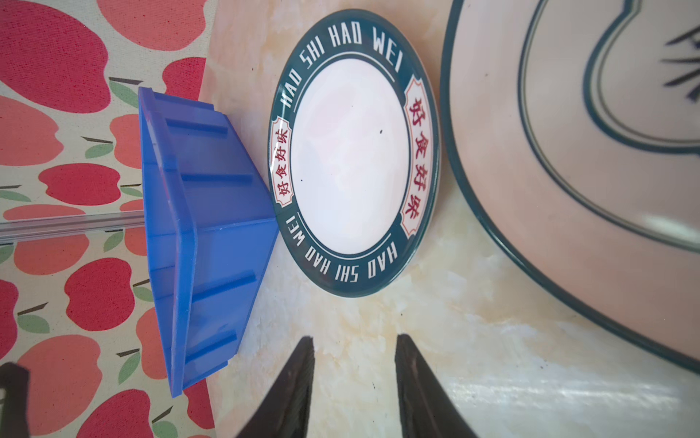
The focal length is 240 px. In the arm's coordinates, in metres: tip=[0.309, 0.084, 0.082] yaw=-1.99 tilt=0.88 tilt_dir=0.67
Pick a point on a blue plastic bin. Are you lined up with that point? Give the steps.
Blue plastic bin: pixel (207, 204)
Going straight down, the gripper lands at: (439, 293)
Error right in the image ≈ -0.190 m
Error up in the image ≈ 0.042 m
Image right, in the arm's axes = (cos(yaw), sin(yaw)) = (cos(-1.99), sin(-1.99)) = (-0.407, -0.913)
Image up, in the arm's axes = (-sin(yaw), cos(yaw)) = (0.913, -0.407)
Move = error right · image right + error up · image up = -0.190 · (-0.407, -0.913) + 0.042 · (0.913, -0.407) = (0.116, 0.156) m
Target = tip + move = (0.309, 0.084) + (0.116, 0.156) = (0.425, 0.240) m
Length of the move = √(0.116² + 0.156²) = 0.194 m
Lined up (within 0.02 m)? 0.194 ≥ 0.02, so no
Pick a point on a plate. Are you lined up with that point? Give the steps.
Plate: pixel (353, 146)
Going straight down, the gripper lands at: (439, 293)
Error right in the image ≈ -0.066 m
Error up in the image ≈ 0.084 m
Image right, in the arm's axes = (cos(yaw), sin(yaw)) = (cos(-1.99), sin(-1.99)) = (-0.407, -0.913)
Image up, in the arm's axes = (-sin(yaw), cos(yaw)) = (0.913, -0.407)
Move = error right · image right + error up · image up = -0.066 · (-0.407, -0.913) + 0.084 · (0.913, -0.407) = (0.104, 0.026) m
Target = tip + move = (0.309, 0.084) + (0.104, 0.026) = (0.413, 0.110) m
Length of the move = √(0.104² + 0.026²) = 0.107 m
Lined up (within 0.02 m)? 0.107 ≥ 0.02, so no
